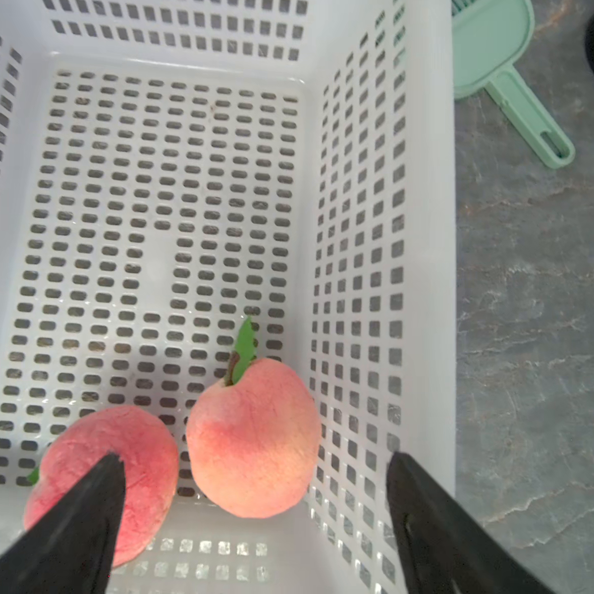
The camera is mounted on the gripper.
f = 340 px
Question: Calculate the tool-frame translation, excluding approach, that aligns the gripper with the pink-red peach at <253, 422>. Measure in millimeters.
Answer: Move 1 millimeter to the left and 34 millimeters down.

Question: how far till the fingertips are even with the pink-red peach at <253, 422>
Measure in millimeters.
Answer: 49 millimeters more.

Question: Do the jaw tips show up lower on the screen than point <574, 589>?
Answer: No.

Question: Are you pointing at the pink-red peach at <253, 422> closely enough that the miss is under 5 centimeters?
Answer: yes

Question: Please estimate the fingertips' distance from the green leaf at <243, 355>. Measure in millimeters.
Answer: Looks like 93 millimeters.

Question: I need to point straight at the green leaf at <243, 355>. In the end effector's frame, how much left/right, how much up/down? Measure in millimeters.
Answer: The sideways and vertical offset from the gripper's axis to the green leaf at <243, 355> is 7 millimeters left and 29 millimeters down.

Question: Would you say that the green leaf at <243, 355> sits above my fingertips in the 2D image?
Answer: Yes.

